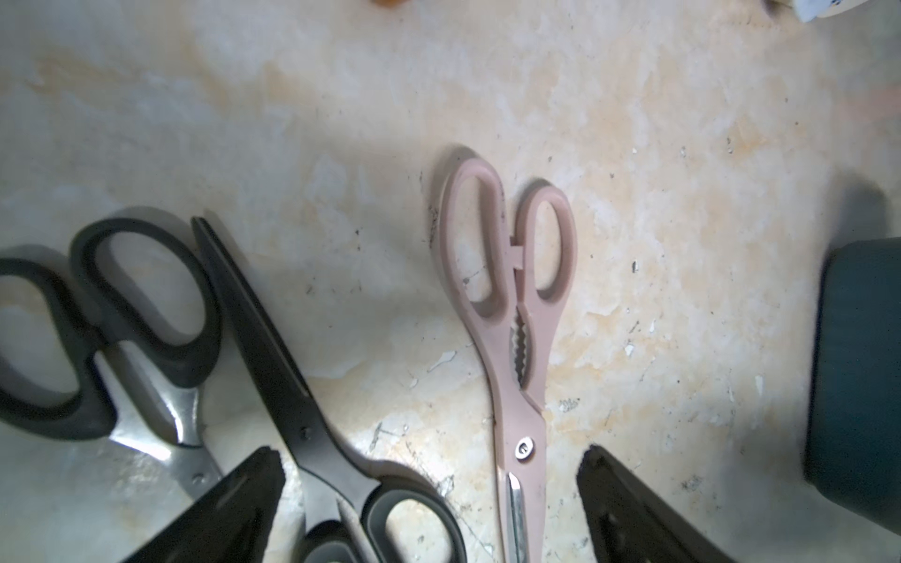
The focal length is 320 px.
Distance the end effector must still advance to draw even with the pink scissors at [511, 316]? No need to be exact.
2 inches.
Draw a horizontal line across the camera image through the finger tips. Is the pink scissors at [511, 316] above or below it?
Above.
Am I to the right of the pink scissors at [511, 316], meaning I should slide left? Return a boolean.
False
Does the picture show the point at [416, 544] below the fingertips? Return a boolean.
True.
